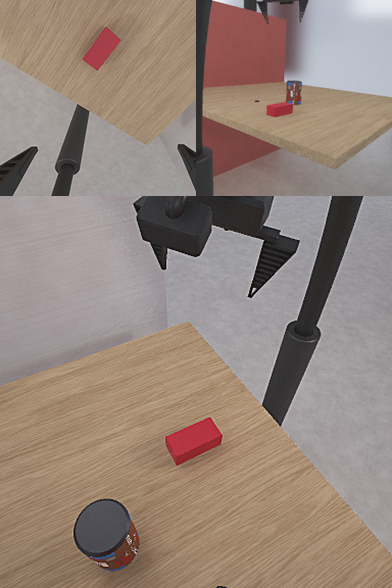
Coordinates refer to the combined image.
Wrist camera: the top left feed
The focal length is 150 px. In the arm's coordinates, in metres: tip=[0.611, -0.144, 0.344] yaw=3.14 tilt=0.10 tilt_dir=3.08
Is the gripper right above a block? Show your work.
Block: at (101, 49)
Where the gripper would land: (104, 63)
Error right in the picture ≈ -0.004 m
Error up in the picture ≈ 0.042 m
Picture right, in the arm's axes = (cos(yaw), sin(yaw)) = (cos(3.14), sin(3.14)) = (-1.000, 0.002)
Picture up, in the arm's axes = (-sin(yaw), cos(yaw)) = (-0.002, -1.000)
Move = error right * picture right + error up * picture up = -0.004 * (-1.000, 0.002) + 0.042 * (-0.002, -1.000) = (0.004, -0.042) m
Target = tip + move = (0.611, -0.144) + (0.004, -0.042) = (0.615, -0.186) m
Length of the move = sqrt(0.004^2 + (-0.042)^2) = 0.042 m
Lined up (within 0.02 m)? 0.042 >= 0.02, so no
